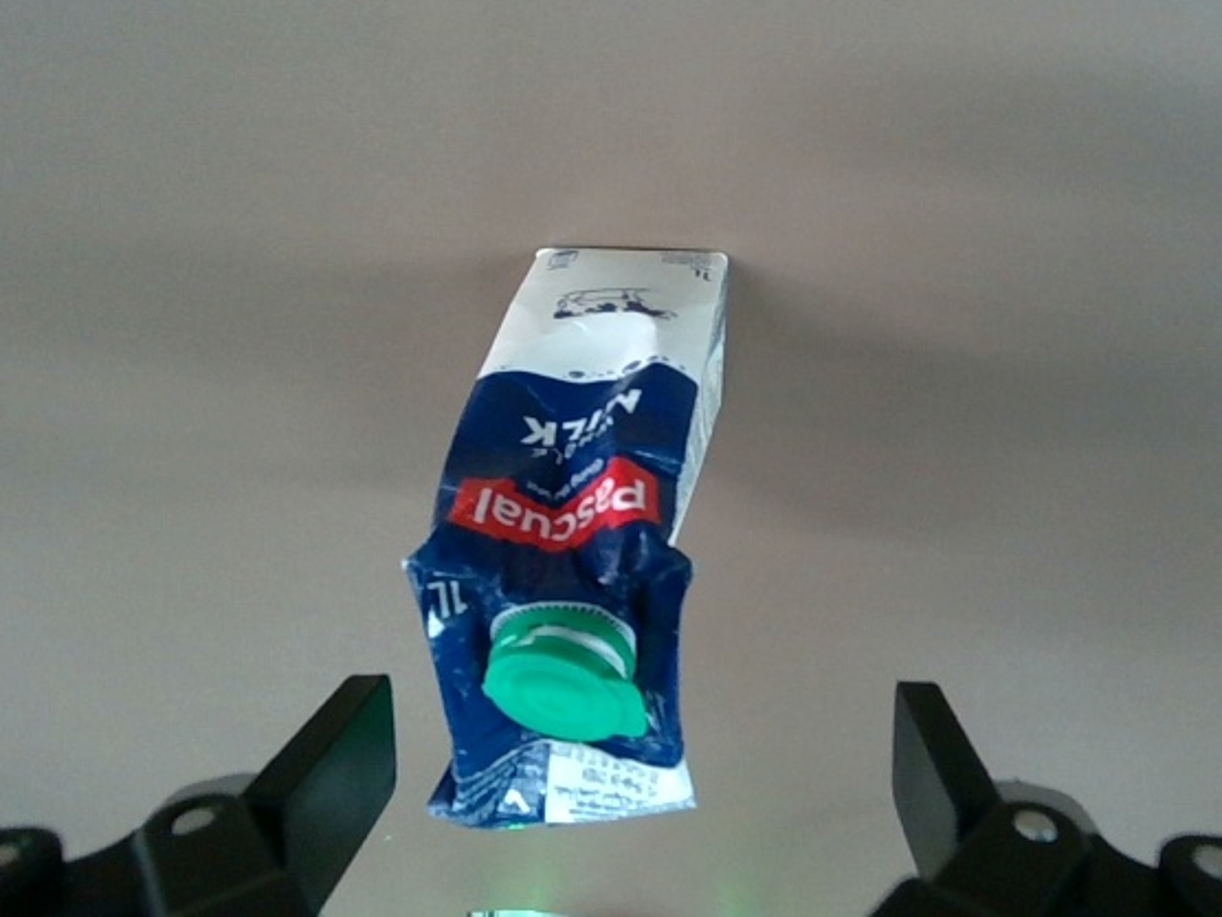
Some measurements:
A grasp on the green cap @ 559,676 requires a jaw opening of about 3 cm.
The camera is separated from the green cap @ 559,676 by 17 cm.
